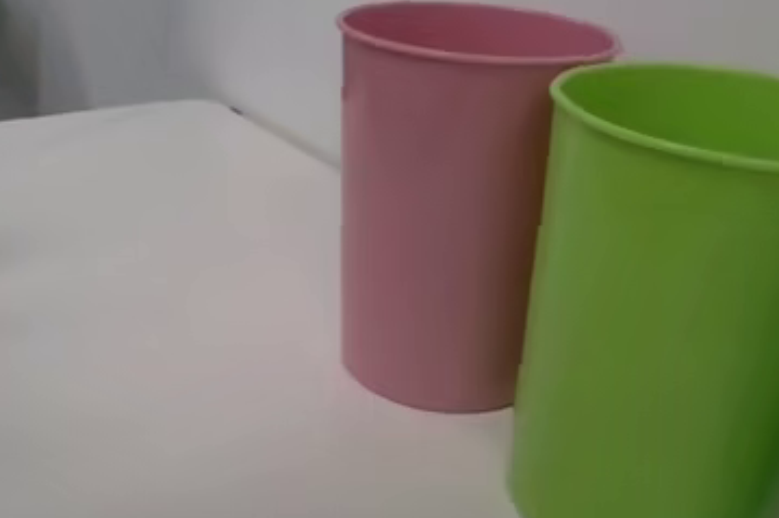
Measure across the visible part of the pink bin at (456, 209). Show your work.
True size ~ 26.7 cm
Edges: (478, 5), (478, 412)
Size in pixels = 412 - 5 = 407 px
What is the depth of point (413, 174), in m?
0.477
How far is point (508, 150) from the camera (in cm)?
45.6
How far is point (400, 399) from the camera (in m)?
0.560
